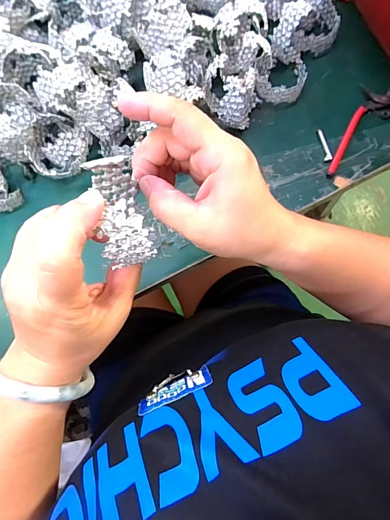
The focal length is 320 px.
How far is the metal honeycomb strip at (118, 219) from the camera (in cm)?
19.5
